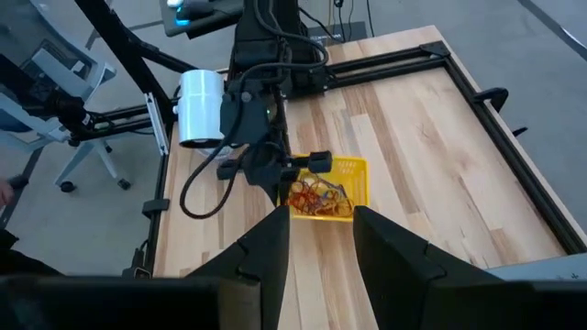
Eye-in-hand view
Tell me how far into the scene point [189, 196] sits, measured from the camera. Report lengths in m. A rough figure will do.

0.66 meters

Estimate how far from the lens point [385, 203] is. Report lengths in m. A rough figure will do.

0.58 meters

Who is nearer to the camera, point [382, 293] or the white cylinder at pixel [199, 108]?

Point [382, 293]

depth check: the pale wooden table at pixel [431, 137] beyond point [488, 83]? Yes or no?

No

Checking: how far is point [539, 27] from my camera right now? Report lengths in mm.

2064 millimeters

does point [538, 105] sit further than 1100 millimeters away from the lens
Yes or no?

Yes

